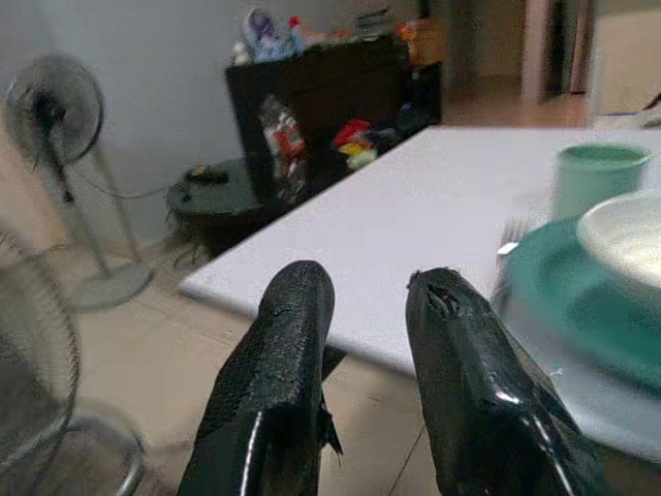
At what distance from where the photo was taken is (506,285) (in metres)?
0.35

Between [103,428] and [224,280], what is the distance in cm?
37.9

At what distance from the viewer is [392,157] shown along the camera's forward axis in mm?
823

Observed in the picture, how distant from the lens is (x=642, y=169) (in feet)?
1.27

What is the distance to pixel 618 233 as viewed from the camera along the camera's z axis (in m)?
0.32

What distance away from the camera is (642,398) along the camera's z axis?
9.84 inches

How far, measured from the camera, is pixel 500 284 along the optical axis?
0.38m

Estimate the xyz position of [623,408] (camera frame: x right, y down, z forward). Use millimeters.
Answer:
(173, 95, 249)

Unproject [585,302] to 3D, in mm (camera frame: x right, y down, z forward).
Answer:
(188, 40, 312)

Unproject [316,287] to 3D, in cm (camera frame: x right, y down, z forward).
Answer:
(-0.3, 0.8, 8.2)

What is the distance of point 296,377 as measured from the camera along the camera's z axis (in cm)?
6.1

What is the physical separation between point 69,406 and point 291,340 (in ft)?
2.71

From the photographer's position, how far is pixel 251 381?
61 millimetres

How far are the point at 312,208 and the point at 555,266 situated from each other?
0.38 m

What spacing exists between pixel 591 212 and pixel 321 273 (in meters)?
0.30

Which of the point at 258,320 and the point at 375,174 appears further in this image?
the point at 375,174

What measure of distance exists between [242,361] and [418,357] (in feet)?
0.13

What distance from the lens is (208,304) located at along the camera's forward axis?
46.1 cm

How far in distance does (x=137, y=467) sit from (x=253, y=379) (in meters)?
0.67
